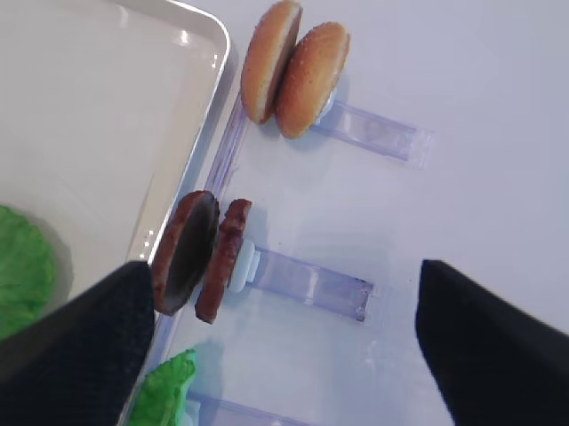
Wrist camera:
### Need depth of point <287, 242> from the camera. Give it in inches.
Looking through the camera, point <287, 242> is about 15 inches away.

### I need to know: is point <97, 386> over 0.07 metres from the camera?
yes

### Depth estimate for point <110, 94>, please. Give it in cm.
The camera sees point <110, 94> at a depth of 37 centimetres.

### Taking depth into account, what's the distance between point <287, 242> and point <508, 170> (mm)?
A straight line from point <287, 242> to point <508, 170> would be 216 millimetres long.

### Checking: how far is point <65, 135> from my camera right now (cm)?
From the lens, point <65, 135> is about 36 centimetres away.

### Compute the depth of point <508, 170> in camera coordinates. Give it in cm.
The depth of point <508, 170> is 41 centimetres.

